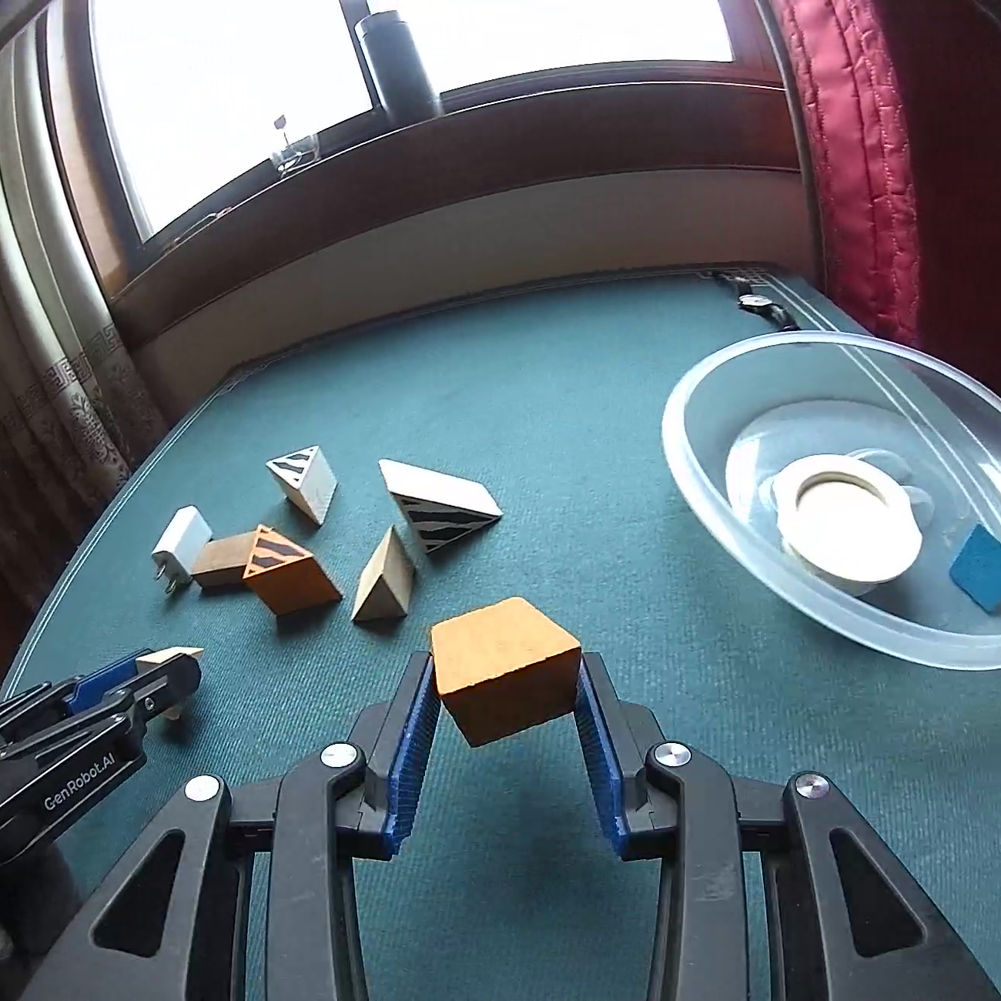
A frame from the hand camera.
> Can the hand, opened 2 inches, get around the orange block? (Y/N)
Y.
